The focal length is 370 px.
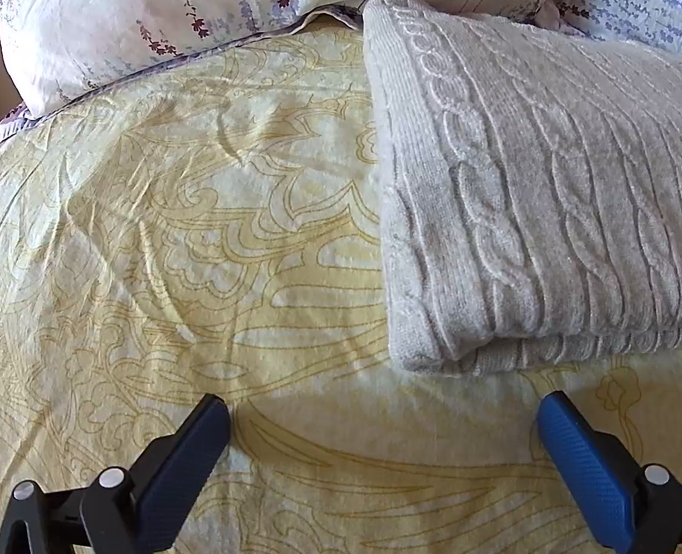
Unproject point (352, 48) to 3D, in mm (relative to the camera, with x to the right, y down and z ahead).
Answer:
(4, -166, 232)

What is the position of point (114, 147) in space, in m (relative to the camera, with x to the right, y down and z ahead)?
(-0.150, -0.085, 0.199)

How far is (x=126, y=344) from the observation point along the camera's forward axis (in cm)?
12.9

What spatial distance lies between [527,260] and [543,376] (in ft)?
0.15

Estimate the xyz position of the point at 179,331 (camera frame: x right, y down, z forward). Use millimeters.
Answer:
(-61, 19, 129)

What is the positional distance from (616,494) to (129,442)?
0.484 feet

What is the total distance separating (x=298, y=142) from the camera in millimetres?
177

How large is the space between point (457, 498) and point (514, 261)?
0.07 metres

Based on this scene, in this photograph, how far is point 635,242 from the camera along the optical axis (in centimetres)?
8.4

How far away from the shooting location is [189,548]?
0.09 meters

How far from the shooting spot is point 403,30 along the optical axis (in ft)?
0.45

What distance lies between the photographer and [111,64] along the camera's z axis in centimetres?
22.5

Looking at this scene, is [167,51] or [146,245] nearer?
[146,245]

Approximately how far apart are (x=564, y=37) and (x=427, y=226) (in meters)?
0.15

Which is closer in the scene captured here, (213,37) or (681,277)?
(681,277)

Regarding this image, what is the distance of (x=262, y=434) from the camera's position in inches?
4.22

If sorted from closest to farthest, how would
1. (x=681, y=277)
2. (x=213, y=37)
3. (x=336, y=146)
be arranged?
1. (x=681, y=277)
2. (x=336, y=146)
3. (x=213, y=37)

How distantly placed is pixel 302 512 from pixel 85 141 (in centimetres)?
28.3

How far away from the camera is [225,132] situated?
19.1 cm

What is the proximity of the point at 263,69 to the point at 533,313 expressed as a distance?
23.7cm

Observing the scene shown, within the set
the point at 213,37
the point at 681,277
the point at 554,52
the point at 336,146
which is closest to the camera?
the point at 681,277

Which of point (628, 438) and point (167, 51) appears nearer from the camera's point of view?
point (628, 438)

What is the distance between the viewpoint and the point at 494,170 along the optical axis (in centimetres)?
9.2
